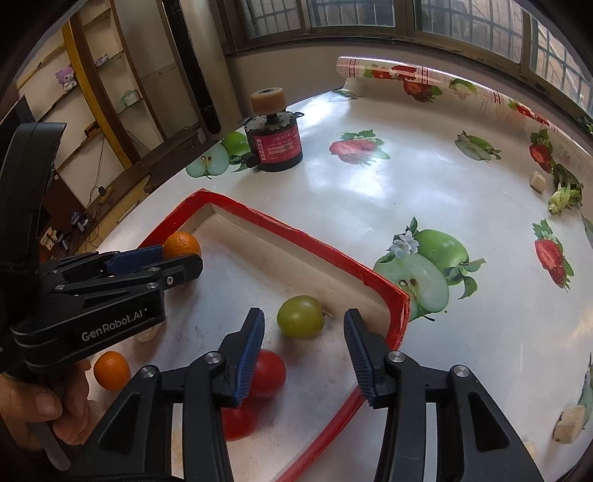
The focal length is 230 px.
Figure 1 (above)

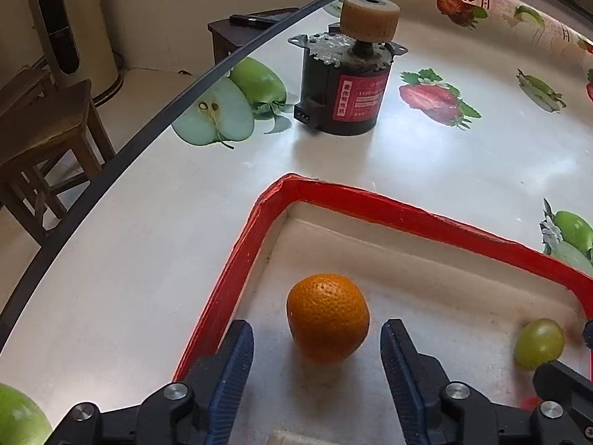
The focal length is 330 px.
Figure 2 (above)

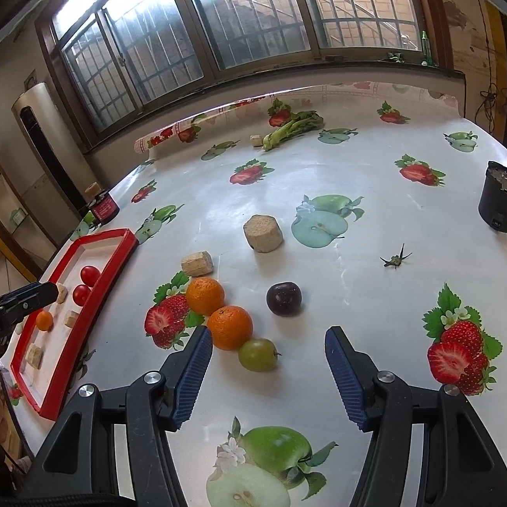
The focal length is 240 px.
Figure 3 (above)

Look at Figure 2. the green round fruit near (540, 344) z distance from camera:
12.6cm
